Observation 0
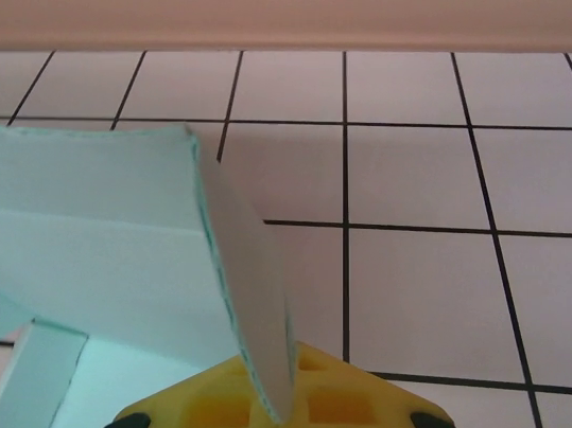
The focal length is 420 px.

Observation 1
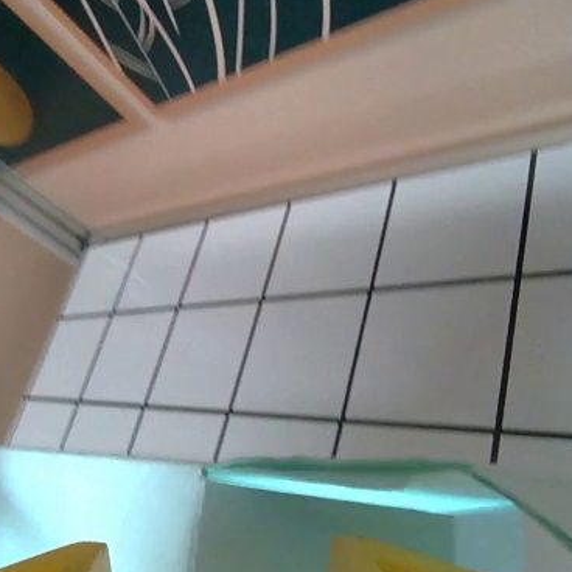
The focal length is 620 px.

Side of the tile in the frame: right.
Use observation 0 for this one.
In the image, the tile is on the right.
